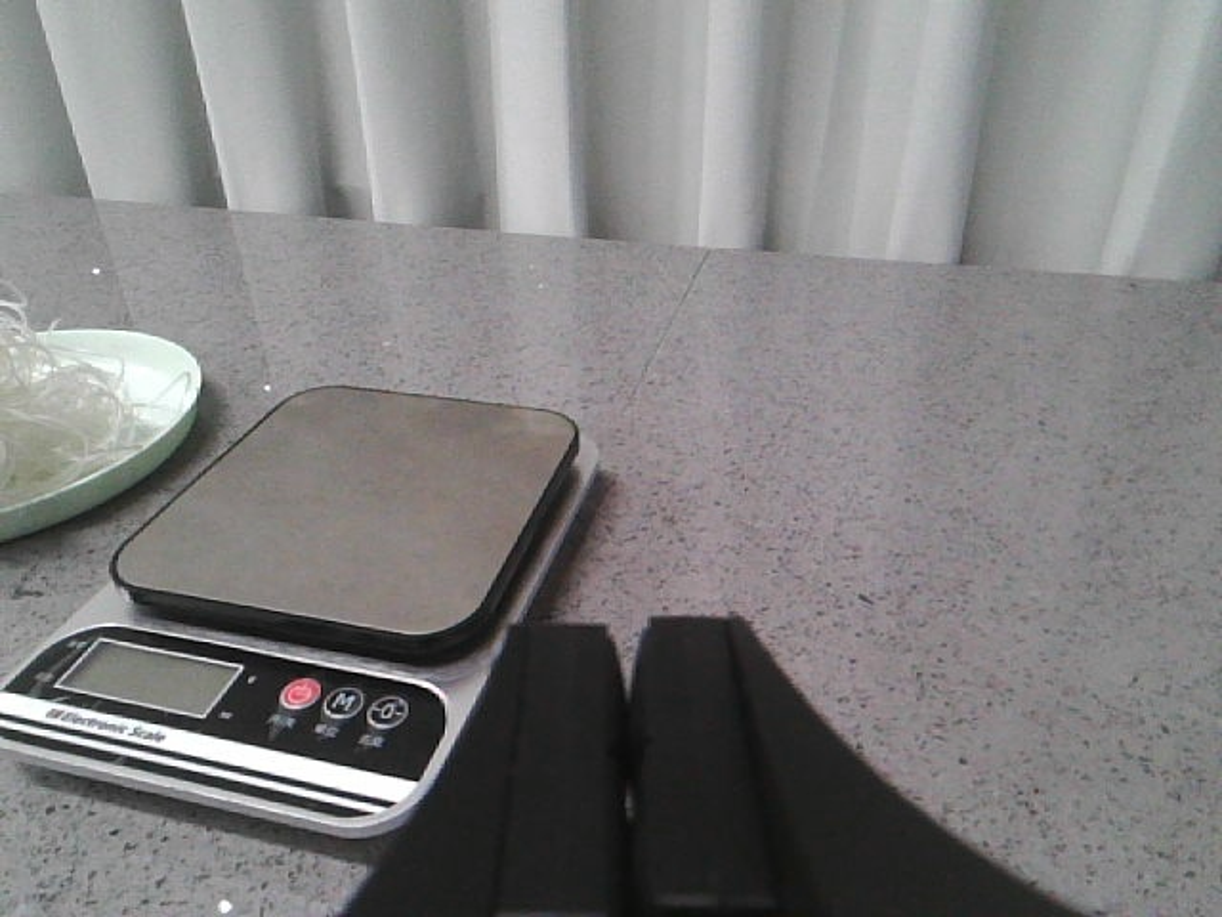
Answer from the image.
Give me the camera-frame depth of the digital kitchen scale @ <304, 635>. about 305 mm
